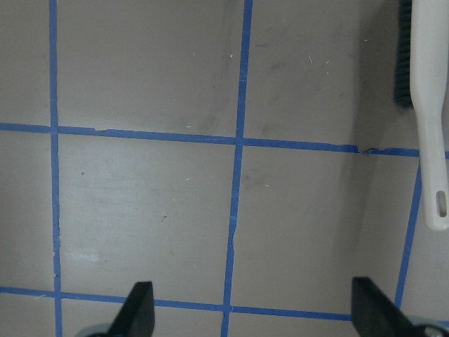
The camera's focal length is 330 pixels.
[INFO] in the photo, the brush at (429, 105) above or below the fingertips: above
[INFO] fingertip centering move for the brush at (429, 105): 8 inches right, 4 inches up
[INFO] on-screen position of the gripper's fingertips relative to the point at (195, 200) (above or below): below
